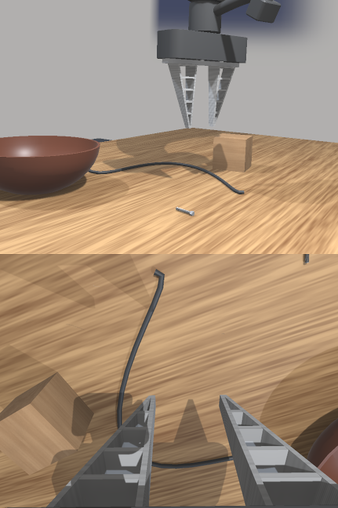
Tell me if the surface at (x=179, y=490) is farther away than the block at (x=43, y=424). (Y/N)
Answer:
Y.
depth of the surface at (x=77, y=417)
Answer:
231 mm.
From the camera, how far is the surface at (x=10, y=368)?
Answer:
235 mm.
Give me the depth of the surface at (x=193, y=449).
Answer:
279 mm.
is the camera less than 400 mm away from the surface at (x=41, y=427)
(Y/N)
Answer:
Y.
From where this photo was taken, how far away is the surface at (x=146, y=314)?
Answer:
209 mm.
Estimate the distance that separates the surface at (x=179, y=490) and the block at (x=43, y=424).
Answer:
182 mm.
Depth of the surface at (x=54, y=257) from the viewer?
Answer:
193 mm.
